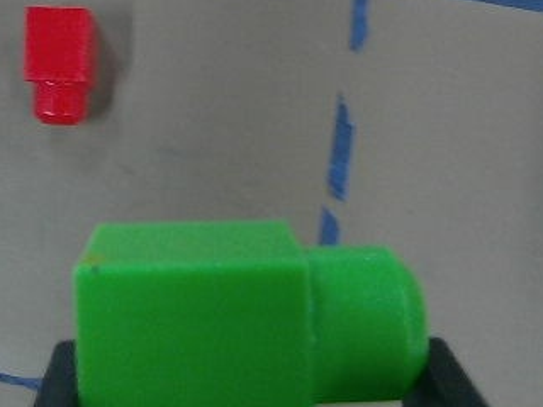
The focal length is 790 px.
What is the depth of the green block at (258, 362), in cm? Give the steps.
True span ≈ 6.2 cm
Opposite edges: (78, 362), (423, 362)
Span in the image = 423 - 78 = 345 px
Depth = focal length · true span / span in the image = 790 · 6.2 / 345 = 14.2 cm
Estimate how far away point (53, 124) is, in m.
0.42
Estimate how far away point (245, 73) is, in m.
0.42
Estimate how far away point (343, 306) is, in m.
0.14
